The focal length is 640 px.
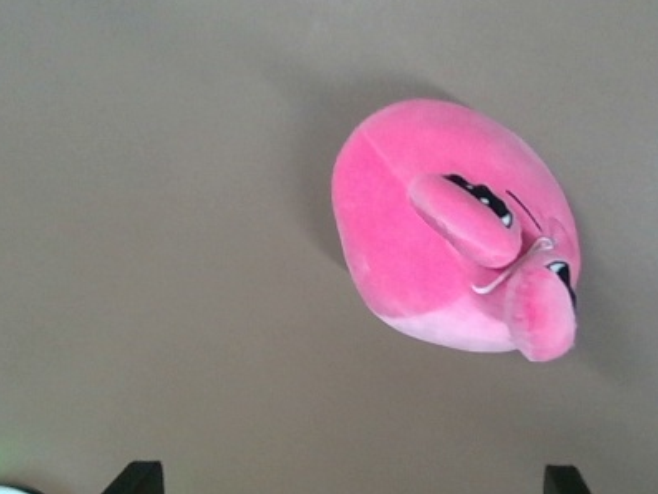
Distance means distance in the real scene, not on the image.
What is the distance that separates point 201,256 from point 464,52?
25.9 cm

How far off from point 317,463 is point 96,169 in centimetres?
30.5

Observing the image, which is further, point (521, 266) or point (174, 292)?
point (174, 292)

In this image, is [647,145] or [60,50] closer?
[647,145]

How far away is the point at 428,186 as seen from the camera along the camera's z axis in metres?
0.311

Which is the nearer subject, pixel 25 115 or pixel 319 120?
pixel 319 120

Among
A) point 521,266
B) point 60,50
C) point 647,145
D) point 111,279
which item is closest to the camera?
point 521,266

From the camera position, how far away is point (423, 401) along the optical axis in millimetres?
525

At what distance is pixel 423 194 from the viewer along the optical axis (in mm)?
310

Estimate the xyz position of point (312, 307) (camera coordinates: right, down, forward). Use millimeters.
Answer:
(-12, 49, 524)

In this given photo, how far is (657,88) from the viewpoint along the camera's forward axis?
42.9 centimetres

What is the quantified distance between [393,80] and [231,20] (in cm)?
12.6

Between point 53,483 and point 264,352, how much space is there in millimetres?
255

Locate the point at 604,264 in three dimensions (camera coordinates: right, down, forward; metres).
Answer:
(0.208, 0.013, 0.467)

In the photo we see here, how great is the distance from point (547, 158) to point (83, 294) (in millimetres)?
394

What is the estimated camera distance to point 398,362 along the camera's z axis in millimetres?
521

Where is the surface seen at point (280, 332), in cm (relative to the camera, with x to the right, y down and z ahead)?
(-3.8, 7.1, 53.5)

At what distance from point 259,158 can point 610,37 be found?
269 millimetres

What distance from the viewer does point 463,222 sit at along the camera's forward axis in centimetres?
29.7

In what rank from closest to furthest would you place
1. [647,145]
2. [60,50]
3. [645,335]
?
[647,145], [645,335], [60,50]

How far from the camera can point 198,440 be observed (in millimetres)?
578

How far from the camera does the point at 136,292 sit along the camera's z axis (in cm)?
55.2

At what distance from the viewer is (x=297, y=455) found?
0.562 m
